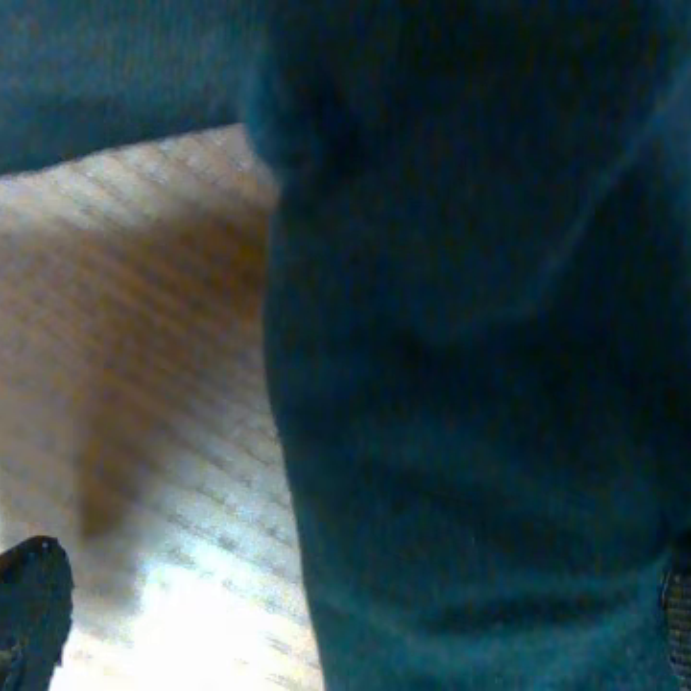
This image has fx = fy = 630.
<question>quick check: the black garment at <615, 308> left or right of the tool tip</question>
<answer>Right.</answer>
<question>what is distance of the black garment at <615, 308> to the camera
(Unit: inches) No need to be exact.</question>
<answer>About 4 in.</answer>
